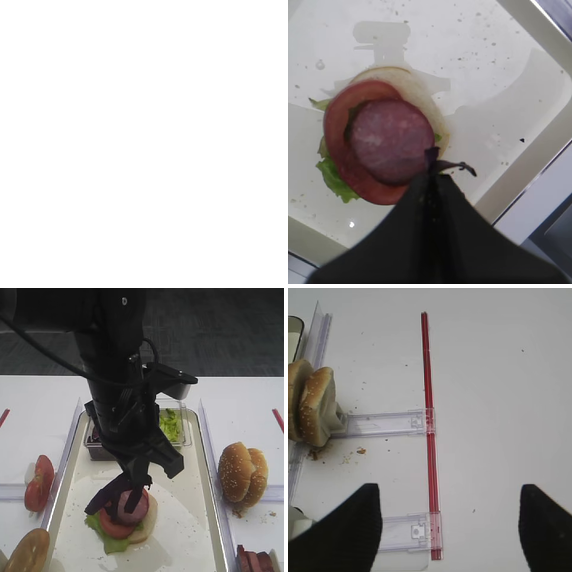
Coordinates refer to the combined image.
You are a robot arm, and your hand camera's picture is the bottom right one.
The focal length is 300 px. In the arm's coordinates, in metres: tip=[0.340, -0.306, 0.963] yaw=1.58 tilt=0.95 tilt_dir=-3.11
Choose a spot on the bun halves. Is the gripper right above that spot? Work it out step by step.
Bun halves: pixel (302, 400)
Where the gripper would land: (455, 566)
Error right in the picture ≈ -0.135 m
Error up in the picture ≈ 0.126 m
Picture right, in the arm's axes = (cos(yaw), sin(yaw)) = (cos(1.58), sin(1.58)) = (-0.009, 1.000)
Picture up, in the arm's axes = (-sin(yaw), cos(yaw)) = (-1.000, -0.009)
Move = error right × picture right + error up × picture up = -0.135 × (-0.009, 1.000) + 0.126 × (-1.000, -0.009) = (-0.125, -0.136) m
New position = tip + move = (0.340, -0.306) + (-0.125, -0.136) = (0.215, -0.442) m
Distance to move = √((-0.125)² + (-0.136)²) = 0.185 m
Lined up (within 0.02 m)? 0.185 ≥ 0.02, so no
